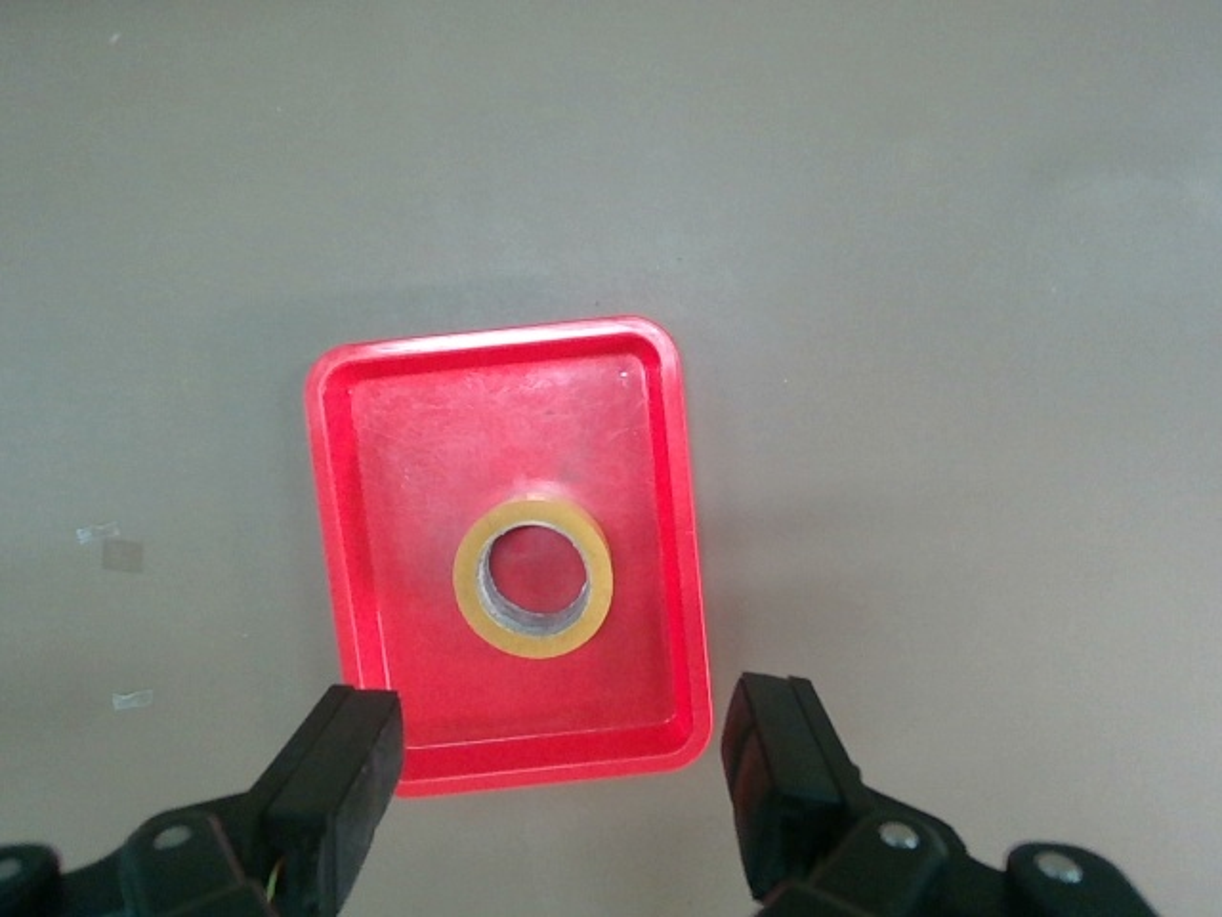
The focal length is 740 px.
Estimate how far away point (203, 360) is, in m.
0.54
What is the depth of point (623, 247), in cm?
54.1
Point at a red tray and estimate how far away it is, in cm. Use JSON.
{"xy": [434, 430], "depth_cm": 55.0}
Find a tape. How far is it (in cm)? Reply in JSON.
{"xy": [527, 635], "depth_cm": 52.7}
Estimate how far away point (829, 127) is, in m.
0.54
